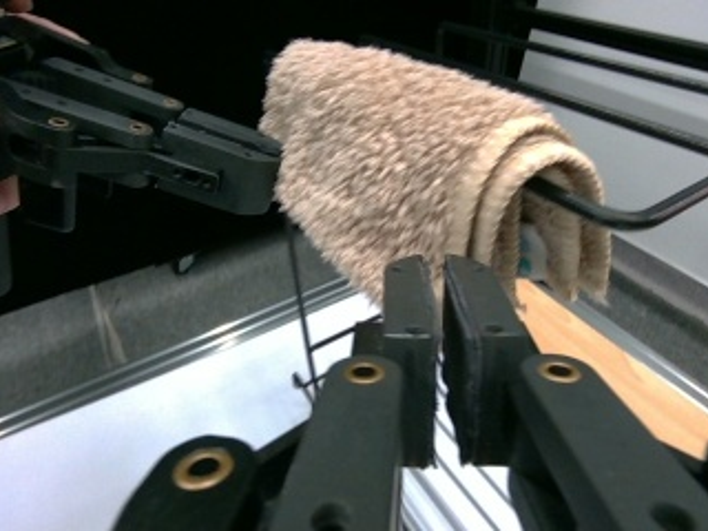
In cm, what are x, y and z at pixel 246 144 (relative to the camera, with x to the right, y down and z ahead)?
(-3.9, -4.5, 18.2)

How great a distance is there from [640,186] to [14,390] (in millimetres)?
1715

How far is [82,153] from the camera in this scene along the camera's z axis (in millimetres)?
156

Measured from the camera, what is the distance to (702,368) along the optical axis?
1115mm

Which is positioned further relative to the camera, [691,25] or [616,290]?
[616,290]

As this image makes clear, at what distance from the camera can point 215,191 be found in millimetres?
175

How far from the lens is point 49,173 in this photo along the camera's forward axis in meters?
0.155

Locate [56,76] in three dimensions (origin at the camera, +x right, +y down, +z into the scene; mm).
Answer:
(-107, -68, 181)

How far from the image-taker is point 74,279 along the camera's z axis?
4.464ft

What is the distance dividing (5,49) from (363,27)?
121.4 centimetres

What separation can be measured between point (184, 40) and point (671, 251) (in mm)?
1357

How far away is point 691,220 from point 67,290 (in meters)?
1.691

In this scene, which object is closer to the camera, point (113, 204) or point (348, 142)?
point (348, 142)

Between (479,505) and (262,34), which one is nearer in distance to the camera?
(479,505)

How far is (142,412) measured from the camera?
0.391 meters

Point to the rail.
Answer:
(686,200)

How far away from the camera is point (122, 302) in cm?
145.4

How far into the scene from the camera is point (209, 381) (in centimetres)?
41.1

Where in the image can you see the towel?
(410, 153)
